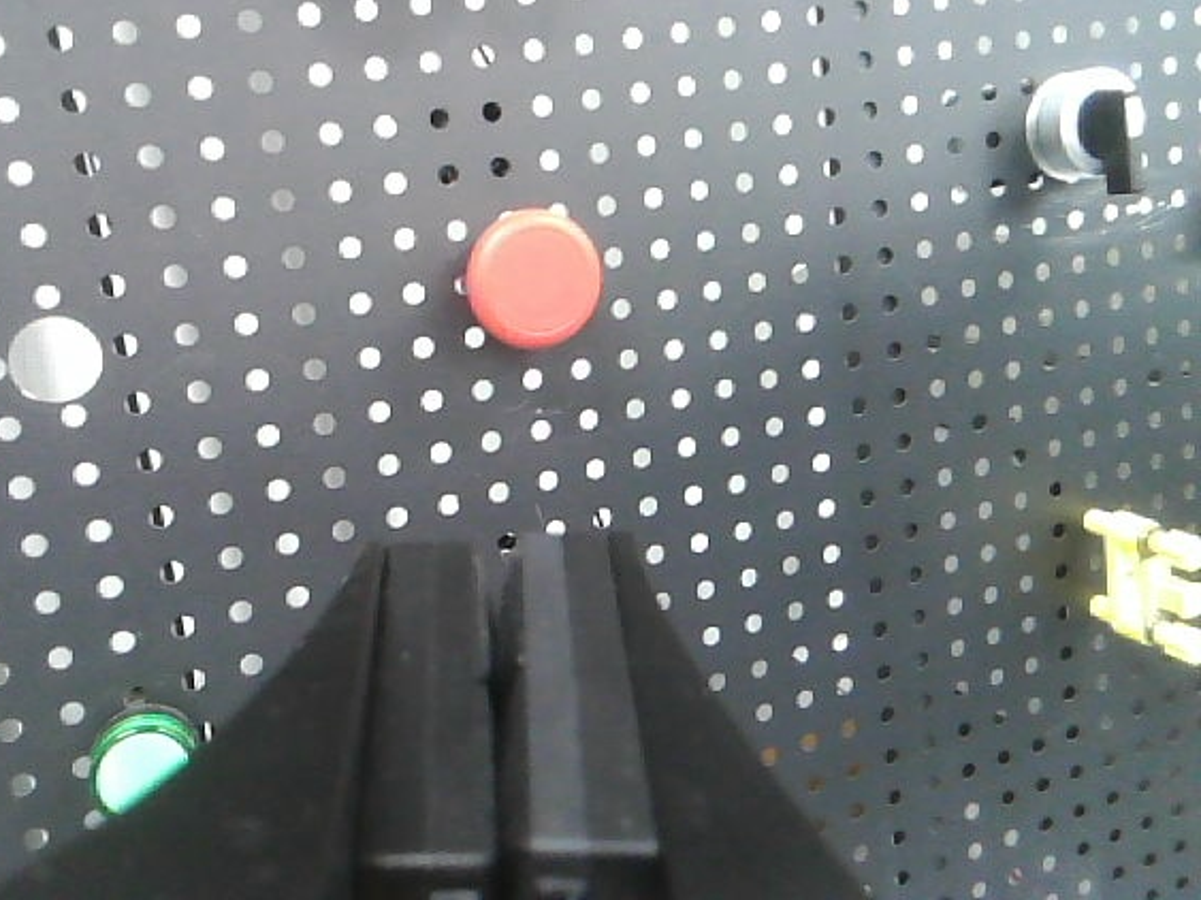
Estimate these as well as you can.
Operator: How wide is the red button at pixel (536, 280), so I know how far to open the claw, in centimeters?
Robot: 3.8 cm.
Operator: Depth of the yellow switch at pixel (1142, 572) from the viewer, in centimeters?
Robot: 35.4 cm.
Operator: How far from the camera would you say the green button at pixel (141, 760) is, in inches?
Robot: 10.9 in.
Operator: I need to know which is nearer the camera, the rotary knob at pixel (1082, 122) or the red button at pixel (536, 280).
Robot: The red button.
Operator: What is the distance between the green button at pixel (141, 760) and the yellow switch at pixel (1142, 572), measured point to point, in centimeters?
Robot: 32.0 cm.
